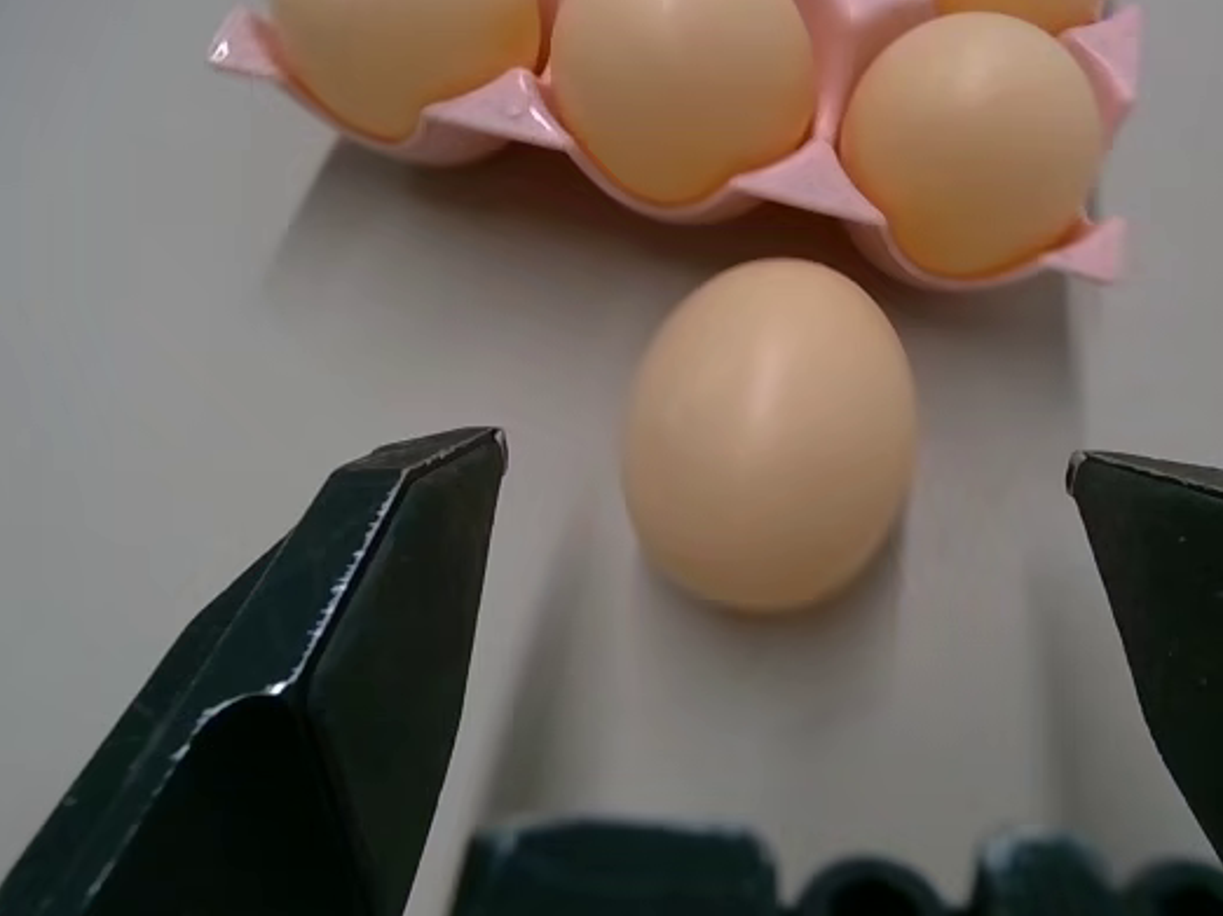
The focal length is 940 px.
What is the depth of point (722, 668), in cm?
12.4
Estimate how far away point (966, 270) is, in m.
0.141
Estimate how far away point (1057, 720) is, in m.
0.123
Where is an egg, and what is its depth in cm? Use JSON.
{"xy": [771, 411], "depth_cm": 11.0}
